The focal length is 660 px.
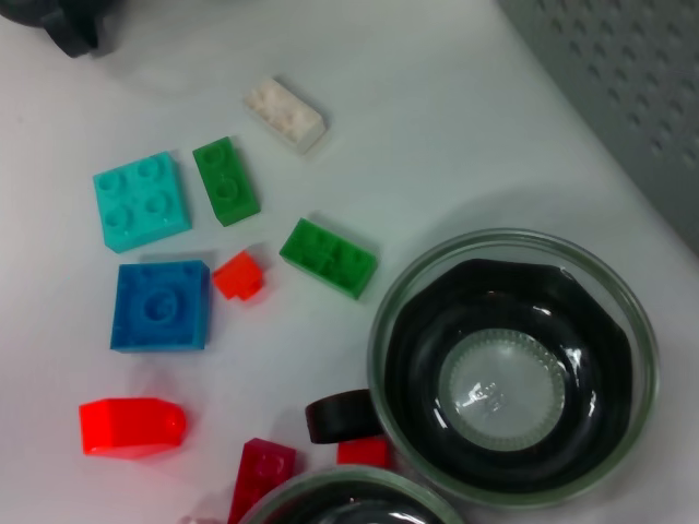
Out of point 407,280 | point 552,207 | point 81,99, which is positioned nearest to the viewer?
point 407,280

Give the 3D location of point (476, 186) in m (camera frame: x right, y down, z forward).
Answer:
(0.044, -0.029, 0.245)

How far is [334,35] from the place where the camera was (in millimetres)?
276

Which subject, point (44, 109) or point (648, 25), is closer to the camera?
point (648, 25)

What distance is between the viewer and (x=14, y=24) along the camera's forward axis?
304 mm

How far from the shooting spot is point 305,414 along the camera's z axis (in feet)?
0.748

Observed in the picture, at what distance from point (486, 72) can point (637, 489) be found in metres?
0.158

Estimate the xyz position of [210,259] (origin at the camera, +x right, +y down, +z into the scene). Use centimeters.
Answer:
(-5.6, -0.2, 25.2)

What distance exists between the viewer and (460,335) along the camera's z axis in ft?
0.732

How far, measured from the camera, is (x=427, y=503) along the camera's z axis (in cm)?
18.1

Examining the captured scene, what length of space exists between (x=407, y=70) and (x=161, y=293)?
129mm

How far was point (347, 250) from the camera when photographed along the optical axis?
23.5 centimetres

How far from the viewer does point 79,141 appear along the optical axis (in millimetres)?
278

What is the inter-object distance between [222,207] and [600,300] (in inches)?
5.40

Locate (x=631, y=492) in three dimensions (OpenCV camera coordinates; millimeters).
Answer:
(85, 70, 205)

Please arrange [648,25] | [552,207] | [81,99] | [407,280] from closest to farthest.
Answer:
1. [648,25]
2. [407,280]
3. [552,207]
4. [81,99]

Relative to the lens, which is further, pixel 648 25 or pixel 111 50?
pixel 111 50

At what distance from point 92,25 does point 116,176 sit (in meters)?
0.071

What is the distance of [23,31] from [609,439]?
0.965 feet

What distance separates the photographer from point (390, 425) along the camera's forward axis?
18.6cm

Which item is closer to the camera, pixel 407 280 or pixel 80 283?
pixel 407 280

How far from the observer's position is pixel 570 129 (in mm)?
245

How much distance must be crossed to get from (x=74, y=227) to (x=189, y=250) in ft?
0.163
